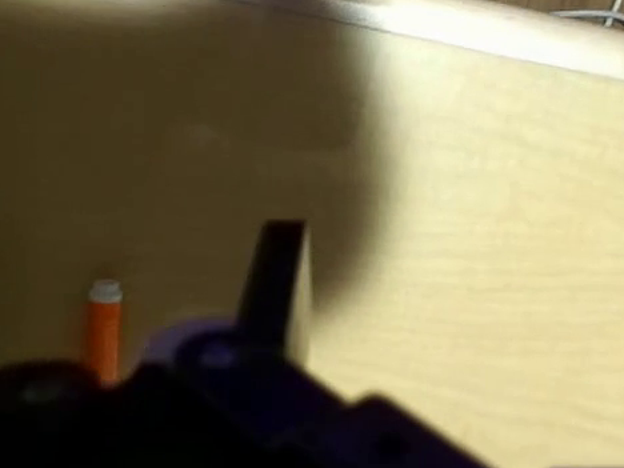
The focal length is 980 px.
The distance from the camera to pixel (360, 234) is twenty inches.
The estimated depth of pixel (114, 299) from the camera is nineteen inches.
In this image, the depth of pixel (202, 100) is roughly nineteen inches.
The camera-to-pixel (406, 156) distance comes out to nineteen inches.
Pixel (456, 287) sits twenty inches from the camera.
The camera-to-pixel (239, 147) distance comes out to nineteen inches.
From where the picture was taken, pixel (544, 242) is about twenty inches away.
